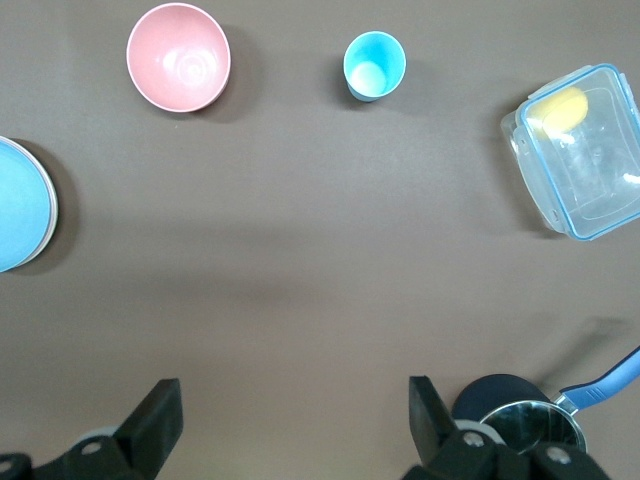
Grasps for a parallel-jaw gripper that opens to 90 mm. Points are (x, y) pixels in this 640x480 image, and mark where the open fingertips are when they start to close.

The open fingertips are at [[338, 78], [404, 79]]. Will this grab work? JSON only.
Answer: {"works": true}

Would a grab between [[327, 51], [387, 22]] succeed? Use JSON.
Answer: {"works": false, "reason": "slips"}

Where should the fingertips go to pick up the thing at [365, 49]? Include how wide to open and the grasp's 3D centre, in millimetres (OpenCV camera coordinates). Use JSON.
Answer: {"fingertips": [[340, 63], [399, 87]], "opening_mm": 90, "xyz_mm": [67, -235, 547]}

